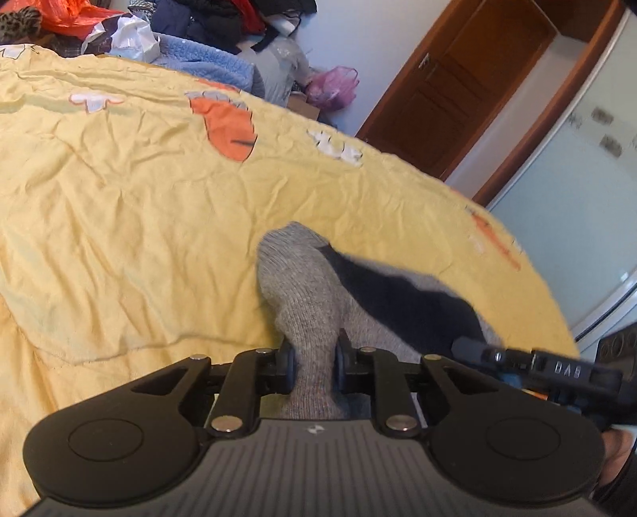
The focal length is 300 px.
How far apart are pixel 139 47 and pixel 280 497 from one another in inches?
26.39

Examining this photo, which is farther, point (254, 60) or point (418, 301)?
point (254, 60)

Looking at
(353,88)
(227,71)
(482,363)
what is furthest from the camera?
(353,88)

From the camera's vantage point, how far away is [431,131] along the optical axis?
206.7cm

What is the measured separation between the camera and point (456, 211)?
522mm

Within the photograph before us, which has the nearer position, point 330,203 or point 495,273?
point 330,203

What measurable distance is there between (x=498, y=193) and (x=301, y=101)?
1202 millimetres

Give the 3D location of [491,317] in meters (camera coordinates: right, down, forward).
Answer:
(0.221, 0.066, 0.321)

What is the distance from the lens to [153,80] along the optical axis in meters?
0.305

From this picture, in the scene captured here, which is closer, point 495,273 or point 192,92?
point 192,92

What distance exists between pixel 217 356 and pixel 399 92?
7.373 feet

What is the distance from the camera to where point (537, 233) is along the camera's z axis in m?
0.963

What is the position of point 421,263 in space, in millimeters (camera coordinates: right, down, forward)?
(120, -2, 320)

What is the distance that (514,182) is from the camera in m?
1.117

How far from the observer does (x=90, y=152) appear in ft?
0.561

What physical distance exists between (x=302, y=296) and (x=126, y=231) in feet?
0.381

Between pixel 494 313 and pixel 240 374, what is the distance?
0.360 m

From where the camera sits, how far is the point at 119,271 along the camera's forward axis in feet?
0.454

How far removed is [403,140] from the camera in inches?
83.76

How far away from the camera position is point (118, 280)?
5.32 inches

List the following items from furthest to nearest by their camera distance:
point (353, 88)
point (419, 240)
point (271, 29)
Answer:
point (353, 88) → point (271, 29) → point (419, 240)

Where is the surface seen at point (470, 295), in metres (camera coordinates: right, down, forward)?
(0.191, 0.038, 0.329)

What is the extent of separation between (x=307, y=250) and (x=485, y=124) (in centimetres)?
258.2
